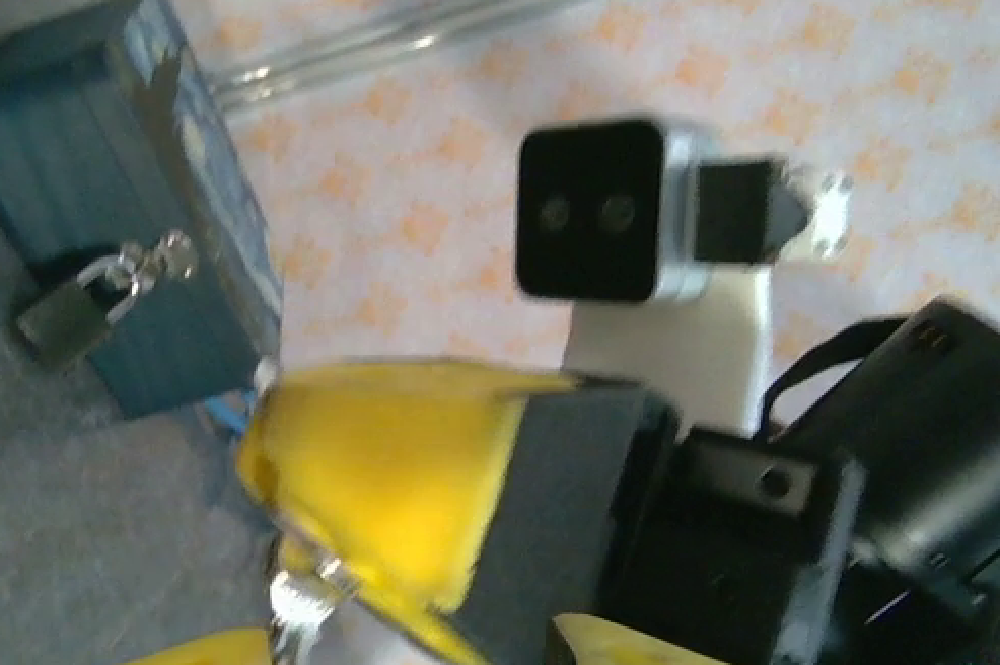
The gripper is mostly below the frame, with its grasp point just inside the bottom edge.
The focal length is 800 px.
Looking down the gripper's axis, the fingertips are behind the padlock at pixel [72, 313] by 22.6 centimetres.
The blue tin at pixel [92, 161] is located 27.4 centimetres from the end effector's fingertips.
